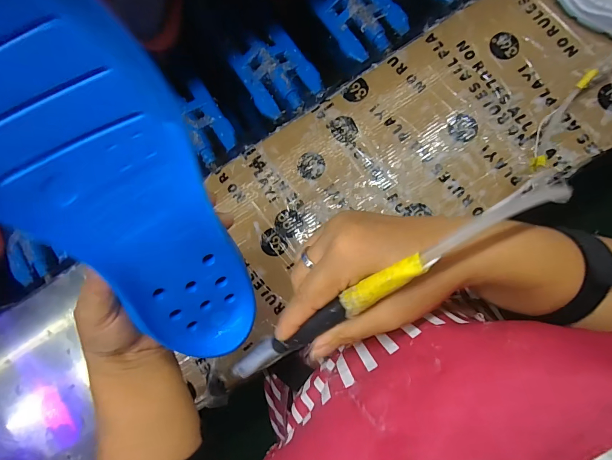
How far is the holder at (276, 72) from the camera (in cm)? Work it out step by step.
Edge pixels: (252, 41), (299, 107)
True size ~ 11.4 cm
Size in the image = sqrt((299 - 252)**2 + (107 - 41)**2) = 81 px
Focal length ~ 340 px
Distance from the camera = focal length * true size / size in the image = 340 * 11.4 / 81 = 47.9 cm
